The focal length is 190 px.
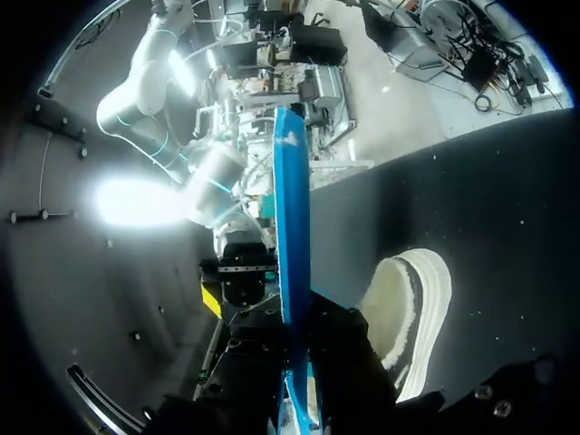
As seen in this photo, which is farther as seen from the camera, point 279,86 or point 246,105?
point 279,86

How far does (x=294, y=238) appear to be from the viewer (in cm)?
7.4

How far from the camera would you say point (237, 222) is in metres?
0.353

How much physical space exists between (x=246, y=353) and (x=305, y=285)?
0.039 m

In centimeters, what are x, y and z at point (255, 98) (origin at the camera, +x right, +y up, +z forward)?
(-38.7, 119.8, 155.7)

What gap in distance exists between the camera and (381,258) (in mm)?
248

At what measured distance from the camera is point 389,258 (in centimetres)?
15.5

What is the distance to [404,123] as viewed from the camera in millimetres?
915

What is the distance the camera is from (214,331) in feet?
11.565

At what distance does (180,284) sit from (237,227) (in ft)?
11.708

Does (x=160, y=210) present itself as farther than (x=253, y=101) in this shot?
Yes

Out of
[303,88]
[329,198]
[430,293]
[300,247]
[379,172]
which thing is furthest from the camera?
[303,88]

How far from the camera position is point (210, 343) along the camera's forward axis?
3233 millimetres

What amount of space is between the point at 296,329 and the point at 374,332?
0.129 meters

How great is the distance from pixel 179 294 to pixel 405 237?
3.806m

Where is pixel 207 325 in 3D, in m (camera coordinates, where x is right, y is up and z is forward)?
(-1.916, -2.267, 3.421)

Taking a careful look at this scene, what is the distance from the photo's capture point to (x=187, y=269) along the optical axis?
10.820 ft

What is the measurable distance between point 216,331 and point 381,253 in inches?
172.48

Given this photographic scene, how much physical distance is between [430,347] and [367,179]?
0.783 feet

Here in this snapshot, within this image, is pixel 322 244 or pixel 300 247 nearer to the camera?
pixel 300 247

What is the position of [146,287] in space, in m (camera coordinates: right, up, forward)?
(-2.158, -0.958, 2.042)

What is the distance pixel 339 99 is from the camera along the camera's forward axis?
57.18 inches

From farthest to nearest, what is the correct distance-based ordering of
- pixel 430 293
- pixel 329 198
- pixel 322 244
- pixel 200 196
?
pixel 322 244
pixel 329 198
pixel 200 196
pixel 430 293
